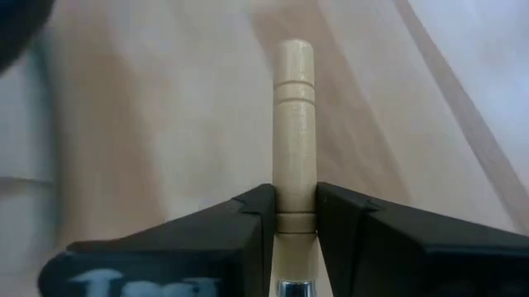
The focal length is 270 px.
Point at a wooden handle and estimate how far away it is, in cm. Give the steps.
Position in the image: (294, 111)
Edges: (293, 40), (295, 280)
Size in the image = sqrt((295 - 293)**2 + (280 - 40)**2) = 240 px
True size ~ 9.2 cm
Distance from the camera = focal length * true size / size in the image = 270 * 9.2 / 240 = 10.3 cm
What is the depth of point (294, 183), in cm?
9.7
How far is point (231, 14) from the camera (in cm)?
17.5
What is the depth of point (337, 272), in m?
0.079
